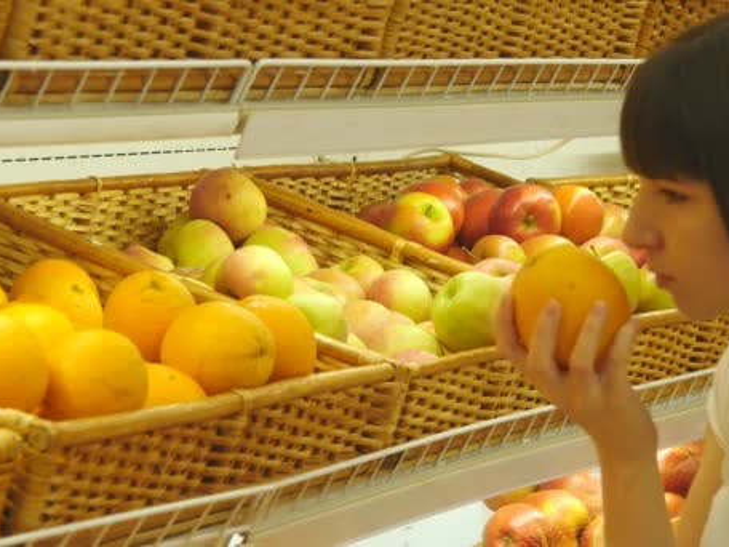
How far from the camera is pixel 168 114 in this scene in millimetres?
1305

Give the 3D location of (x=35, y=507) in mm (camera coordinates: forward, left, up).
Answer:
(1223, 286, -204)

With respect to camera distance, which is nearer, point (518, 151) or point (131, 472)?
point (131, 472)

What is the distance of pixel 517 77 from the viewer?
179 centimetres

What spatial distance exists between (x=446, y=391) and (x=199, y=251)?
52 centimetres

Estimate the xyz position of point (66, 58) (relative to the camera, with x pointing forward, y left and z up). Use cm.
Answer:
(124, 26, 19)

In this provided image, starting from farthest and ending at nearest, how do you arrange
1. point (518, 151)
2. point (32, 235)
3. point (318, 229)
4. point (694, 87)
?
1. point (518, 151)
2. point (318, 229)
3. point (32, 235)
4. point (694, 87)

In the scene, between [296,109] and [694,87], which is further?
[296,109]

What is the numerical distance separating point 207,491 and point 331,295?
22.6 inches

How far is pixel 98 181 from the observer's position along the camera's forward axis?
202cm

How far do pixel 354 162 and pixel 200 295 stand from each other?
976 mm

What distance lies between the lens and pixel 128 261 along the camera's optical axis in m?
1.67

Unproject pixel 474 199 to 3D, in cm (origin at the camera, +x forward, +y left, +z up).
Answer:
(250, -20, 13)

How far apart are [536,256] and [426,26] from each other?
42 cm

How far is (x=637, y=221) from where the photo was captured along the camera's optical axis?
1.25 meters

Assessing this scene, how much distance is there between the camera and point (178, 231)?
6.89ft

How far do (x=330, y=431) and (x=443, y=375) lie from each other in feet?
0.71

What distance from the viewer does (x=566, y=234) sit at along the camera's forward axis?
2.48 m

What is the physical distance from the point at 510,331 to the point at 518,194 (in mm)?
1112

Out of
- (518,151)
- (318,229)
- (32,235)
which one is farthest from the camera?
(518,151)

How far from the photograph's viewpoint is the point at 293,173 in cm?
238

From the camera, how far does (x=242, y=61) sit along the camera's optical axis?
137cm
